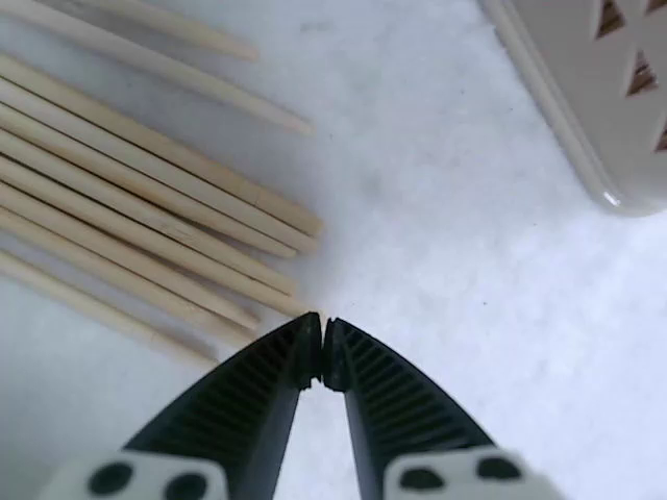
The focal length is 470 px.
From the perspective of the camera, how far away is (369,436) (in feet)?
0.283

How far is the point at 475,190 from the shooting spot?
14.5 cm

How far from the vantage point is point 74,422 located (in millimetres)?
138

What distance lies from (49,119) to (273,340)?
8.6cm

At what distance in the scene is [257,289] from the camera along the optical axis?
13.8 cm

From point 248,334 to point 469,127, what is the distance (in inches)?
3.60

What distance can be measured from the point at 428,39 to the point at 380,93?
2.1 cm

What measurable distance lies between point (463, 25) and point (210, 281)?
0.346 ft

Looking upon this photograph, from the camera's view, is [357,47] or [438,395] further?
[357,47]

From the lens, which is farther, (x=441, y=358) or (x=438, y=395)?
(x=441, y=358)

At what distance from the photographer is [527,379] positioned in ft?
0.499

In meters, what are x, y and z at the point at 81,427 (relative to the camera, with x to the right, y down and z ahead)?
(-0.077, 0.052, 0.138)

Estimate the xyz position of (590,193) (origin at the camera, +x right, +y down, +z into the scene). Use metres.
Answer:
(0.077, -0.018, 0.146)

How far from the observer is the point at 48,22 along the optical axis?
4.87 inches

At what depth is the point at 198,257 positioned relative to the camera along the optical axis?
0.135 m

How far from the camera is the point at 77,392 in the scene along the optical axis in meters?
0.138

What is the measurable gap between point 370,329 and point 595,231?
78 mm

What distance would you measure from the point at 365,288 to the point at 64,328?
0.087 meters

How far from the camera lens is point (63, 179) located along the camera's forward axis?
13.0cm

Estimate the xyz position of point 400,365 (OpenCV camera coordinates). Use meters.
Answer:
(0.013, 0.026, 0.107)
